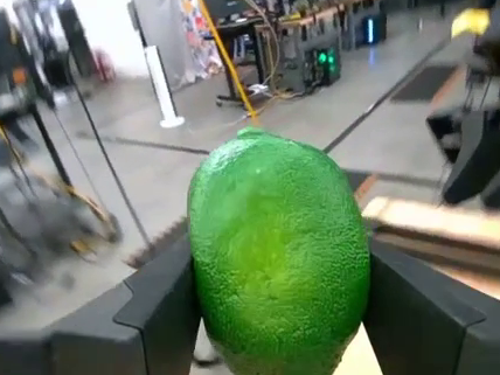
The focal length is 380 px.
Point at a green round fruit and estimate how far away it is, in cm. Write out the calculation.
Location: (282, 257)
Endpoints: (194, 269), (367, 249)
Apparent size = sqrt((367 - 194)^2 + (269 - 249)^2) = 174 px
True size ≈ 4.0 cm
Depth = focal length * true size / apparent size = 380 * 4.0 / 174 = 8.7 cm
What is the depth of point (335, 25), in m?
4.974
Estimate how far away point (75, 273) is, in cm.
225.3
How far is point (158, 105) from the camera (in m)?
5.270
